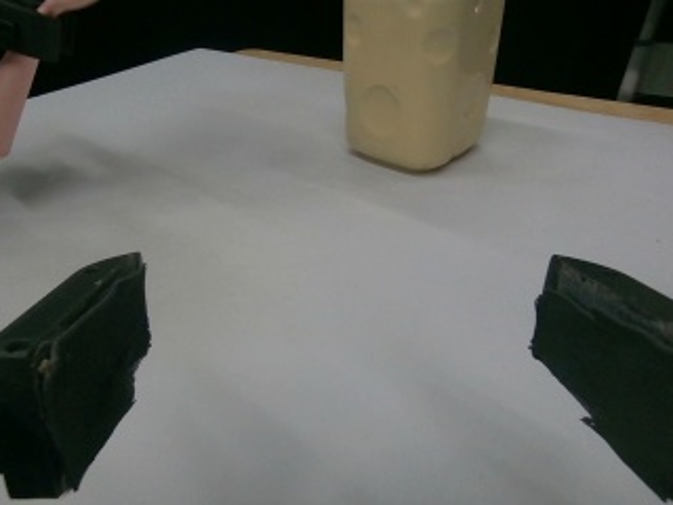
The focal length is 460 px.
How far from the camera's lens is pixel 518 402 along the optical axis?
174mm

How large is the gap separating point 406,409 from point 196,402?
8.0 cm

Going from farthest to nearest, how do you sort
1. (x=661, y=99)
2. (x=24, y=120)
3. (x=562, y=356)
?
1. (x=661, y=99)
2. (x=24, y=120)
3. (x=562, y=356)

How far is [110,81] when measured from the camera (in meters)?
0.551

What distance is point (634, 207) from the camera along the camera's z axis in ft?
0.913

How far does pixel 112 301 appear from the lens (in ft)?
0.247

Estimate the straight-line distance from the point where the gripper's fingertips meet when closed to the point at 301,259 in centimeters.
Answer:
13.4

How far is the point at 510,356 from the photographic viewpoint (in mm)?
191

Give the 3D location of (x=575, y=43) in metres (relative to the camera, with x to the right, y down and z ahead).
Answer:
(0.756, -0.668, 1.526)

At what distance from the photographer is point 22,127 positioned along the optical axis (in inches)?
16.98

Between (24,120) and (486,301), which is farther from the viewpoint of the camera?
(24,120)

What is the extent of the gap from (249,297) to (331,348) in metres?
0.052

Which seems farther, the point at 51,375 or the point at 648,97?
the point at 648,97

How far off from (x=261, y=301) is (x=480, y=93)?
0.682 ft

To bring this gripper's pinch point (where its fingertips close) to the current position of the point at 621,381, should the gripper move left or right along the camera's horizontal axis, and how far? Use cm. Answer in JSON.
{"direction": "right", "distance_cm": 4.2}

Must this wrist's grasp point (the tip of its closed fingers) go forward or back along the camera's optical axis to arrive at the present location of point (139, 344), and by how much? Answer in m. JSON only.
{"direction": "back", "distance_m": 0.028}

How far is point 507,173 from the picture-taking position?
0.318m

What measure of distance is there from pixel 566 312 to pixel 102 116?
18.93 inches

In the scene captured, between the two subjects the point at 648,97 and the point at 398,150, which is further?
the point at 648,97

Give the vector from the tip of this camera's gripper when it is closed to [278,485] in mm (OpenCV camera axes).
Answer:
(-17, 70, 36)

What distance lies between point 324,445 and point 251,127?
12.24 inches

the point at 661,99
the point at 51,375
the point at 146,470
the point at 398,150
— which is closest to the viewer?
the point at 51,375

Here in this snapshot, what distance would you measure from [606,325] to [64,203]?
332mm

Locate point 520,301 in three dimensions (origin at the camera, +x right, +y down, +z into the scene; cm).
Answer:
(8.3, 2.3, 21.7)

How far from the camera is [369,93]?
30.5 centimetres

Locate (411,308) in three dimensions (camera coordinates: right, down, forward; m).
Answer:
(0.034, 0.026, 0.215)

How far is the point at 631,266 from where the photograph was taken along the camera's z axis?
0.769 feet
